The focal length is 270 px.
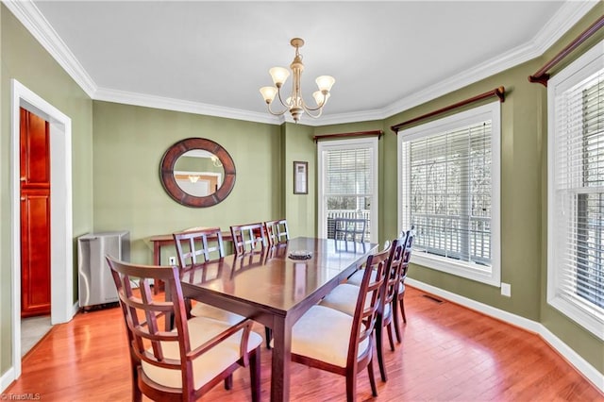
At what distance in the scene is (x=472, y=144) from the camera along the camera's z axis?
3059 mm

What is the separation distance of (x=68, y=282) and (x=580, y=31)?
487 centimetres

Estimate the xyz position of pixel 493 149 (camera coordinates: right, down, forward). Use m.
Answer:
(1.99, -0.53, 2.80)

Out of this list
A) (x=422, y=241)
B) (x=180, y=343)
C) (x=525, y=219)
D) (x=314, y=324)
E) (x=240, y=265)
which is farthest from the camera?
(x=422, y=241)

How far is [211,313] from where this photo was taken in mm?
1849

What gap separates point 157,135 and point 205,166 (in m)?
0.75

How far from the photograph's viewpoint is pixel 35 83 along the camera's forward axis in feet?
6.99

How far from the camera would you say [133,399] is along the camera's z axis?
132 centimetres

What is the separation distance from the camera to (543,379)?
186 centimetres

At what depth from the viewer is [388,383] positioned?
1814mm

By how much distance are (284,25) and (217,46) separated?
27.7 inches

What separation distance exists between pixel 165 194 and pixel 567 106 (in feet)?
14.5

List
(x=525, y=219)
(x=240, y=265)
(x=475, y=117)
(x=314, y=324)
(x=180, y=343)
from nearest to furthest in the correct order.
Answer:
(x=180, y=343) → (x=314, y=324) → (x=240, y=265) → (x=525, y=219) → (x=475, y=117)

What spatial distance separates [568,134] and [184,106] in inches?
167

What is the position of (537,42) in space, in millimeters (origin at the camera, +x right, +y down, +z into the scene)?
(2042, -1371, 2336)

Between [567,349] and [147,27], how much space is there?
4.15m

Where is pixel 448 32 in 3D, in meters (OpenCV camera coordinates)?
(1.23, -1.41, 2.26)

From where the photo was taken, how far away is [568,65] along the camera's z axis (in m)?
2.06

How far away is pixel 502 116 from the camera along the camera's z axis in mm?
2709

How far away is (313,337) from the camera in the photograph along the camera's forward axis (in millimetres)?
1516

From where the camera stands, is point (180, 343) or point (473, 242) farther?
point (473, 242)

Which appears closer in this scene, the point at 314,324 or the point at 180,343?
the point at 180,343

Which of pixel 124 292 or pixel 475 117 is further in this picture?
pixel 475 117
